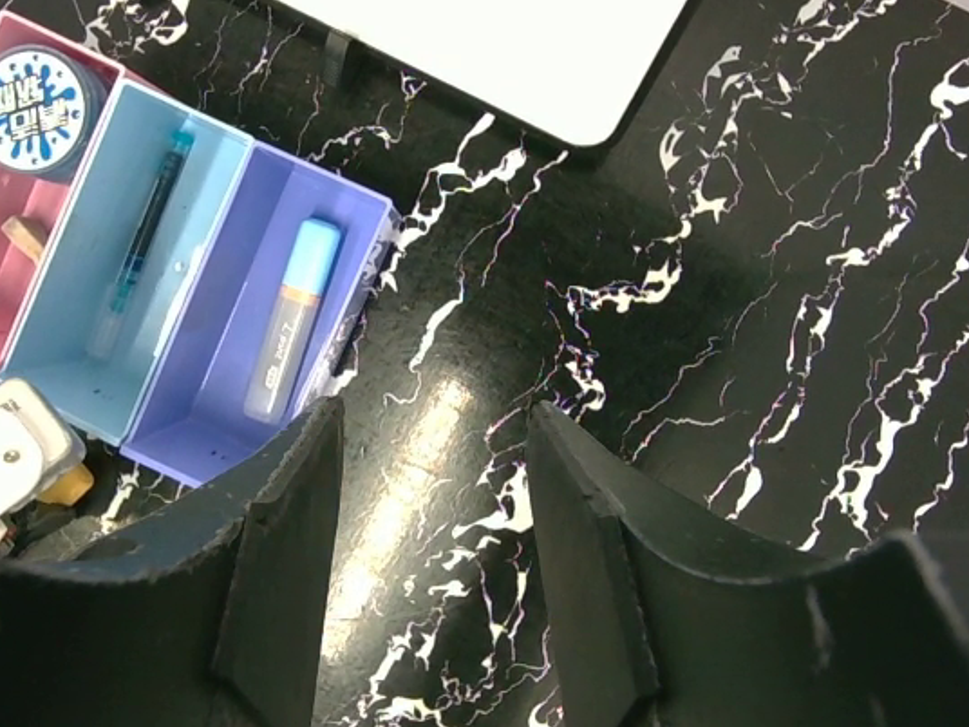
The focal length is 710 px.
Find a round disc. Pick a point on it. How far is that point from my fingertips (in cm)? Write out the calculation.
Where the fingertips would meet: pixel (430, 414), depth ≈ 14.9 cm
Round disc: pixel (35, 107), depth ≈ 34.8 cm
Ahead = object depth − fingertip depth = 34.8 − 14.9 = 19.9 cm
Right of the fingertips ≈ -19.8 cm
Down from the fingertips ≈ -12.6 cm
Straight-line distance = √(ahead² + right² + down²) = √(19.9² + (-19.8)² + (-12.6)²) = 30.8 cm
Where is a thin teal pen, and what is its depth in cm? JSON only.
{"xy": [143, 243], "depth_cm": 41.3}
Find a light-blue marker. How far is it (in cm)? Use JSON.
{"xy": [290, 315], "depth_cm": 39.5}
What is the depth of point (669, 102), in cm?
39.2
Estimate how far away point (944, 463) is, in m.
0.39
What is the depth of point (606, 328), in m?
0.40
